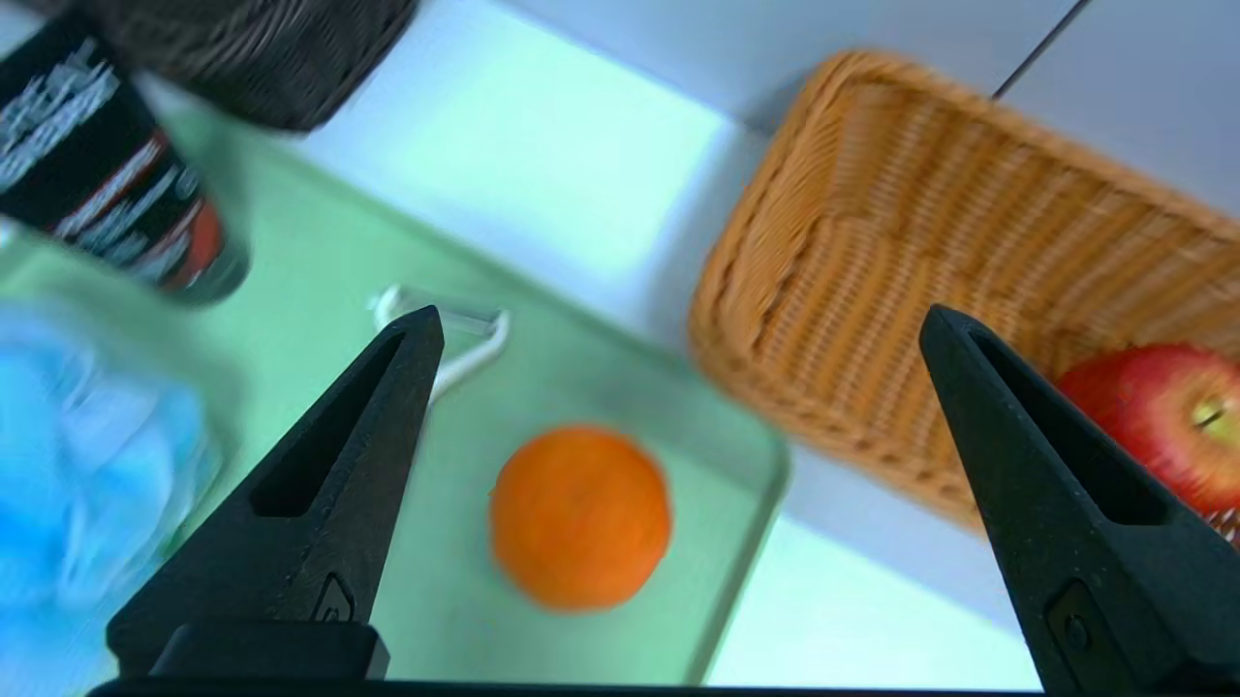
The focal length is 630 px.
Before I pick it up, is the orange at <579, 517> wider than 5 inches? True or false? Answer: False.
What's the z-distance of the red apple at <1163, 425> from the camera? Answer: 10.0 inches.
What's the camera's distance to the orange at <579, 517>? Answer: 8.7 inches.
